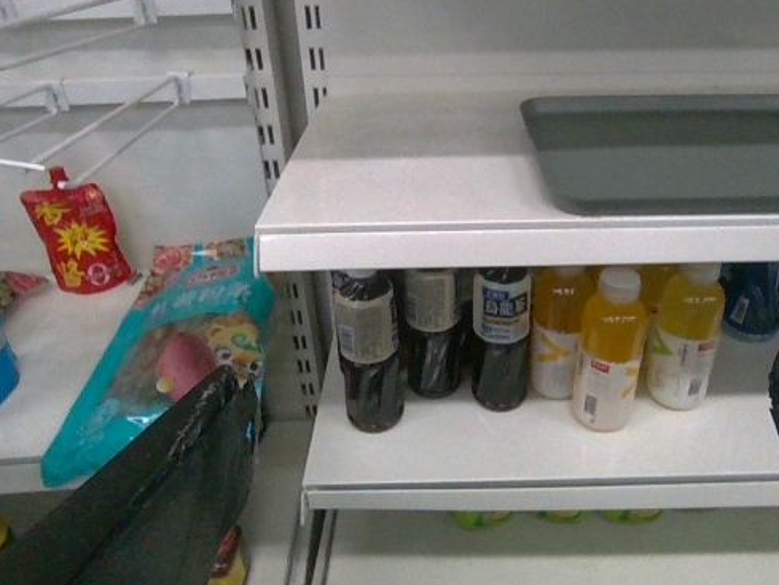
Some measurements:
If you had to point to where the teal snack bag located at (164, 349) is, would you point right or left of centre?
left
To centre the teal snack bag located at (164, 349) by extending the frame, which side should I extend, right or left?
left
